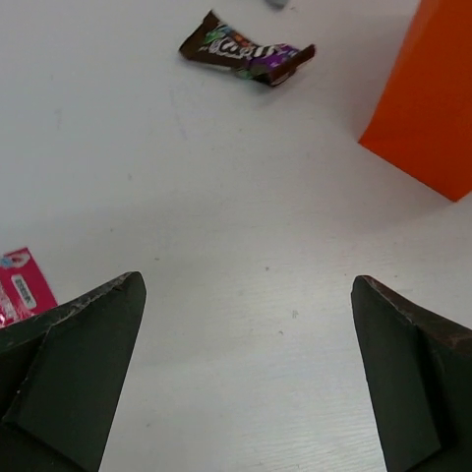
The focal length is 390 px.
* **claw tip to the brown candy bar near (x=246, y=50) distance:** 11.3 inches
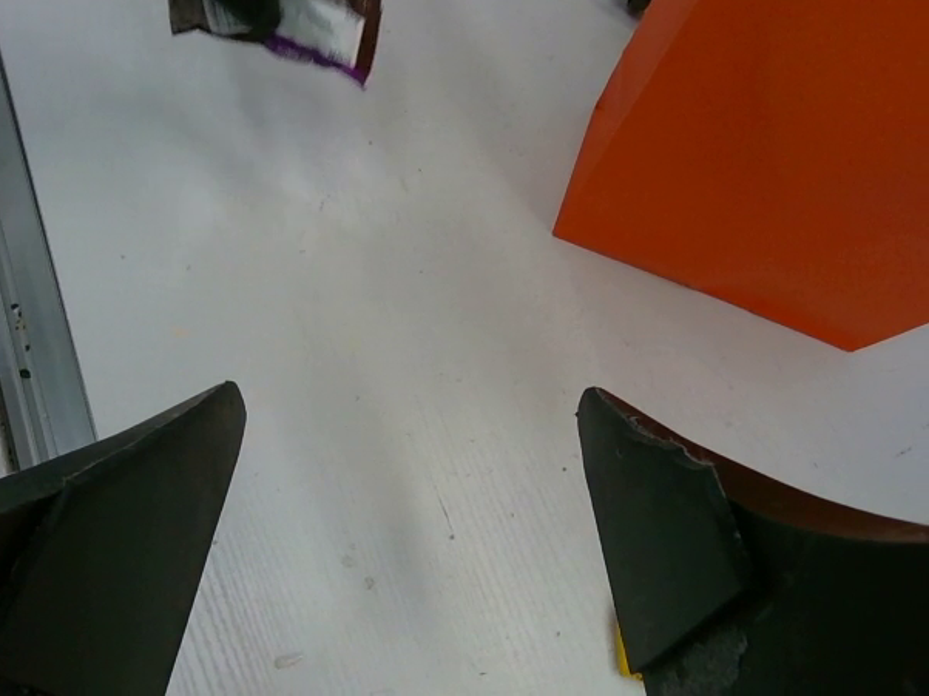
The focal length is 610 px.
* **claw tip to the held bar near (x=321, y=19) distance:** 8.1 inches
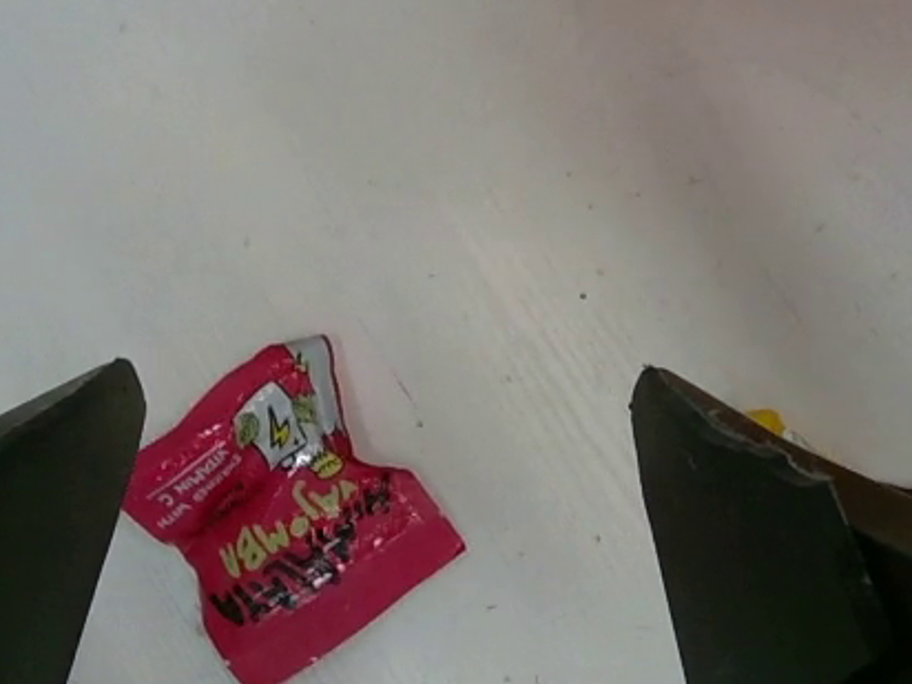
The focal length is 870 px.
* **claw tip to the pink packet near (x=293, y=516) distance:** 6.1 inches
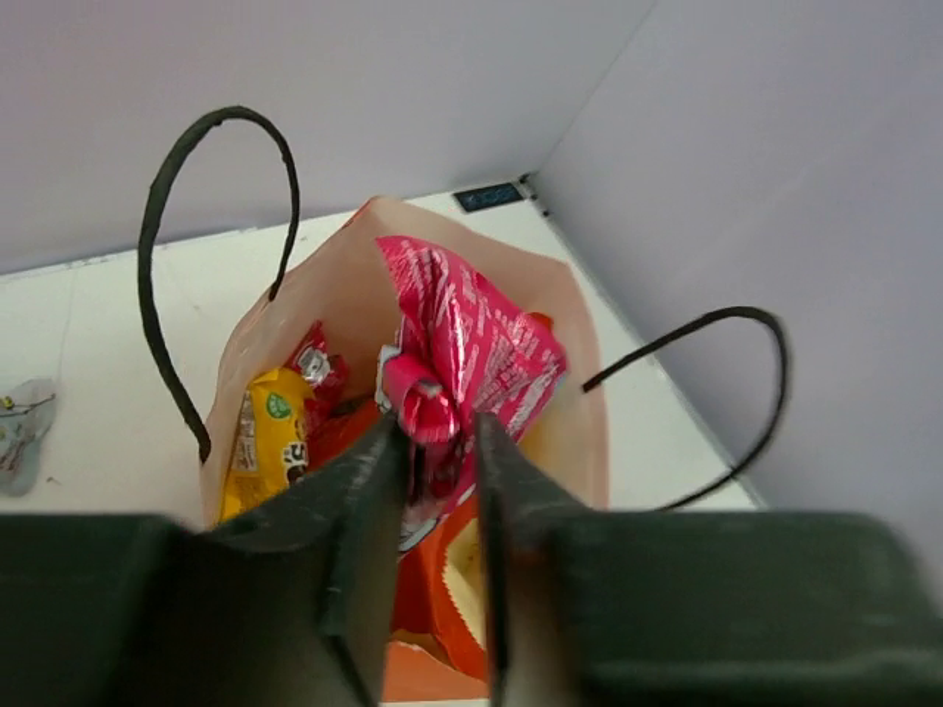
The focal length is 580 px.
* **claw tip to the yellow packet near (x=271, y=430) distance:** 6.5 inches
